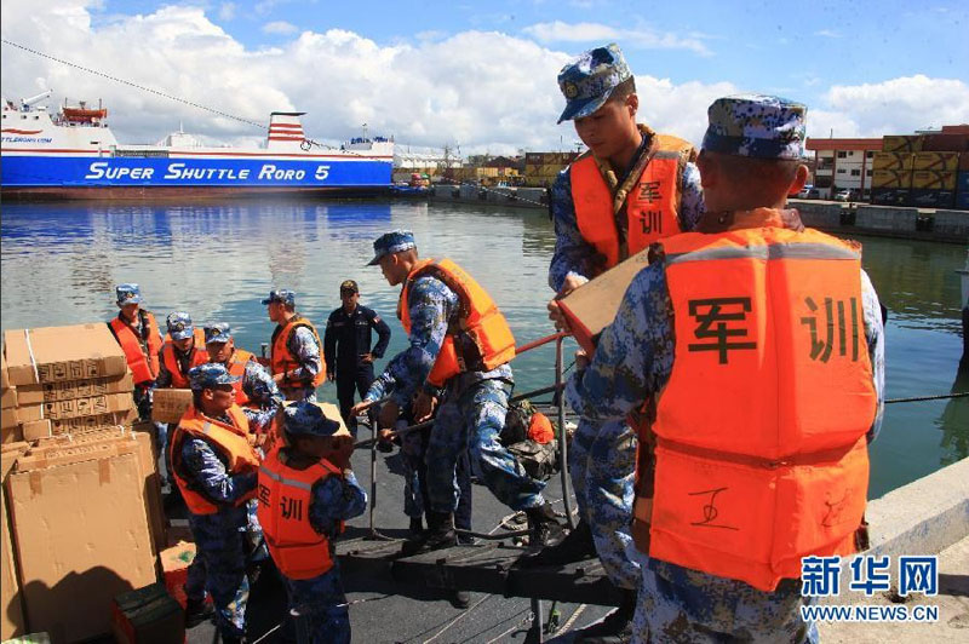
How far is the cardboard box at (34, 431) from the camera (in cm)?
446.9
